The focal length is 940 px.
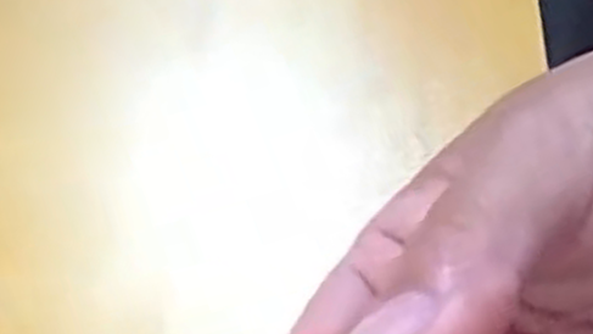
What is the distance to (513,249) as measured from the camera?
0.15 meters

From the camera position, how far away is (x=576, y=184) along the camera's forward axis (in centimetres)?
15.8

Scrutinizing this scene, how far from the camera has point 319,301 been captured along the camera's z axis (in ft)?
0.59

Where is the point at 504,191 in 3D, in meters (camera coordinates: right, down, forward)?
(0.035, 0.004, 0.158)

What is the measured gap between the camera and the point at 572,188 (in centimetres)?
15.7

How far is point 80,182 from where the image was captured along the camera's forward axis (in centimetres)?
46.2

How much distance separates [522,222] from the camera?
15.3cm

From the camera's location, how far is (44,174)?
1.473 feet

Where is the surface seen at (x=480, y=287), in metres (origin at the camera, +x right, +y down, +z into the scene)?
(0.029, 0.019, 0.146)

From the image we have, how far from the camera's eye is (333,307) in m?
0.18

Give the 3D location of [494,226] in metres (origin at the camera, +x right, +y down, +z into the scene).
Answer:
(0.032, 0.010, 0.152)

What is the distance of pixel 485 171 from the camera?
0.546ft
